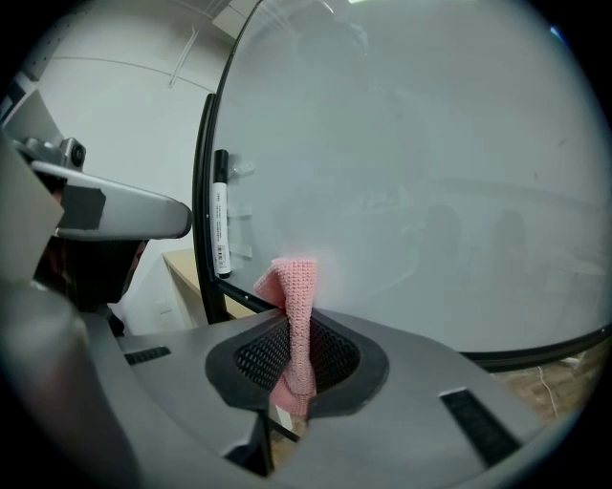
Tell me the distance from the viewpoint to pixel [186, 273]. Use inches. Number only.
17.3
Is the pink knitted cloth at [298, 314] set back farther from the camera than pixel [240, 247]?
No.
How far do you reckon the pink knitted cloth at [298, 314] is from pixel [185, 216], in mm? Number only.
98
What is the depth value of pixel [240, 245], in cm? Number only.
14.3
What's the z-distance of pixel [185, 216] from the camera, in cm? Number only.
7.5
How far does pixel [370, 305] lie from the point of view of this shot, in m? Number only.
0.084
